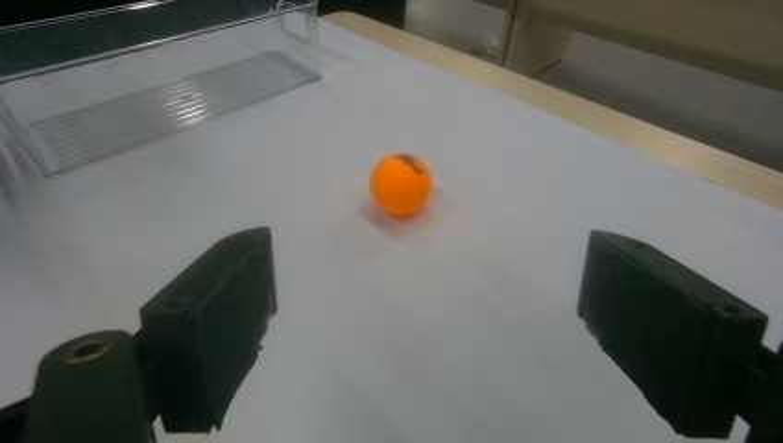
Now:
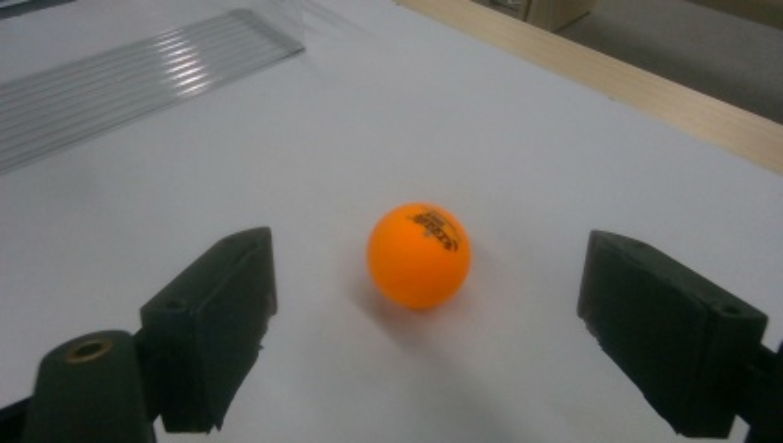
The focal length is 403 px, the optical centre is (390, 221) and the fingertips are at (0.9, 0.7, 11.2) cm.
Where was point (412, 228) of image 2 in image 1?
[395, 163]
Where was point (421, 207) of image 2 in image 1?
[401, 152]
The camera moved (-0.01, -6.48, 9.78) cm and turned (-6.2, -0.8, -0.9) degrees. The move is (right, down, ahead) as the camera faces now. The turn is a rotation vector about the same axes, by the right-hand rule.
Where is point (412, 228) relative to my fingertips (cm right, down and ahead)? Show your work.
In image 1: (395, 163)
Lens distortion: small
Without the rotation = (395, 163) rotated by (6.2, 0.8, 0.9) degrees = (402, 118)
Disparity in y = 118 − 228 = -110 px
Pixels from centre = 118 − 221 = -103 px
Depth = (focal length × move down − pixels from centre × move ahead) ÷ disparity = (403 × (-6.48) − (-103) × 9.78) ÷ (-110) = (-2611.44 − (-1007.34)) ÷ (-110) = -1604.1 ÷ (-110) = 14.6 cm
Right of the camera = (x − centre x) × depth ÷ focal length = (412 − 390) × 14.6 ÷ 403 = 0.8 cm
Down from the camera = (y − centre y) × depth ÷ focal length = (228 − 221) × 14.6 ÷ 403 = 0.3 cm
Offset = (right, down, depth) − fingertips = (0.8, 0.3, 14.6) − (0.9, 0.7, 11.2) = (-0.1, -0.4, 3.4) cm
Would the fingertips close on that exact spot? no
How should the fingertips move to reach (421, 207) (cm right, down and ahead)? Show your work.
In image 1: (401, 152)
Lens distortion: small
Without the rotation = (401, 152) rotated by (6.2, 0.8, 0.9) degrees = (408, 106)
Disparity in y = 106 − 207 = -101 px
Pixels from centre = 106 − 221 = -115 px
Depth = (focal length × move down − pixels from centre × move ahead) ÷ disparity = (403 × (-6.48) − (-115) × 9.78) ÷ (-101) = (-2611.44 − (-1124.7)) ÷ (-101) = -1486.74 ÷ (-101) = 14.7 cm
Right of the camera = (x − centre x) × depth ÷ focal length = (421 − 390) × 14.7 ÷ 403 = 1.1 cm
Down from the camera = (y − centre y) × depth ÷ focal length = (207 − 221) × 14.7 ÷ 403 = -0.5 cm
Offset = (right, down, depth) − fingertips = (1.1, -0.5, 14.7) − (0.9, 0.7, 11.2) = (0.2, -1.2, 3.5) cm
Would the fingertips close on that exact spot? no
